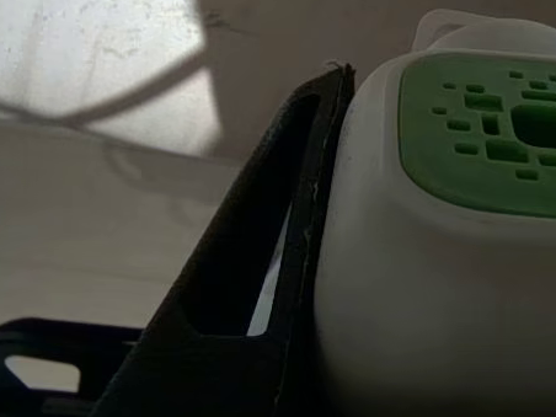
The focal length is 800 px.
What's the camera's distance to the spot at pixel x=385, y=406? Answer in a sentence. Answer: The spot at pixel x=385, y=406 appears at a camera distance of 2.9 inches.
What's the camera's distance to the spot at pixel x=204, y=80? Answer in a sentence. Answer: The spot at pixel x=204, y=80 appears at a camera distance of 10.3 inches.
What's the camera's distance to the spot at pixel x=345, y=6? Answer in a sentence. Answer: The spot at pixel x=345, y=6 appears at a camera distance of 9.6 inches.
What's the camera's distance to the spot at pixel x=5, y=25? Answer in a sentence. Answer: The spot at pixel x=5, y=25 appears at a camera distance of 10.2 inches.
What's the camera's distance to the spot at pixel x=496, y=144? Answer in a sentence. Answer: The spot at pixel x=496, y=144 appears at a camera distance of 3.2 inches.
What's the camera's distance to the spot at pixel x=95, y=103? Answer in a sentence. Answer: The spot at pixel x=95, y=103 appears at a camera distance of 10.6 inches.
